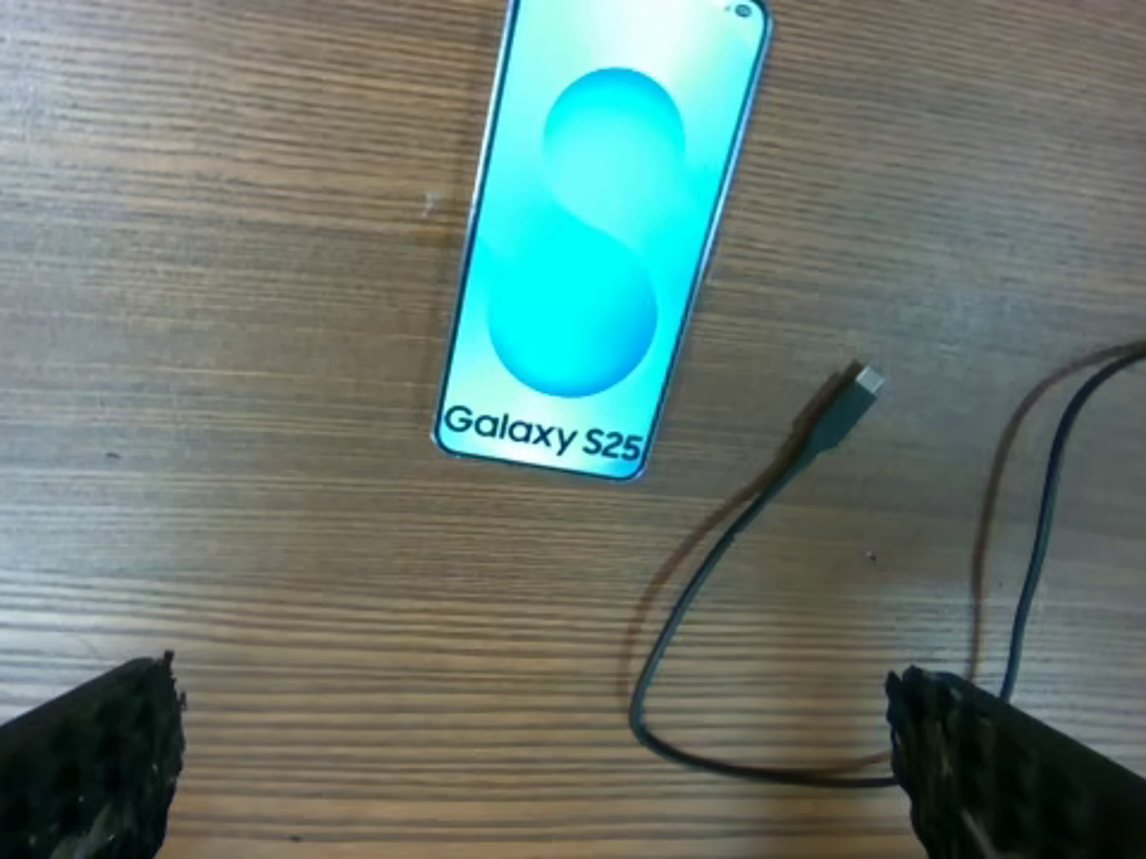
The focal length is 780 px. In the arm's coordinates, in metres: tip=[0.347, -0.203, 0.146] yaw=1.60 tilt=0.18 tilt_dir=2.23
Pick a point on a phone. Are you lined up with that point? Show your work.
Phone: pixel (629, 72)
Spot straight below the gripper: (479, 372)
Offset right in the image ≈ 0.043 m
Offset up in the image ≈ 0.084 m
Image right, in the arm's axes = (cos(yaw), sin(yaw)) = (cos(1.60), sin(1.60)) = (-0.029, 1.000)
Image up, in the arm's axes = (-sin(yaw), cos(yaw)) = (-1.000, -0.029)
Move = offset right × image right + offset up × image up = 0.043 × (-0.029, 1.000) + 0.084 × (-1.000, -0.029) = (-0.085, 0.041) m
Goal = tip + move = (0.347, -0.203) + (-0.085, 0.041) = (0.262, -0.162) m
Length of the move = √((-0.085)² + 0.041²) = 0.094 m
Lined up (within 0.02 m)? 0.094 ≥ 0.02, so no
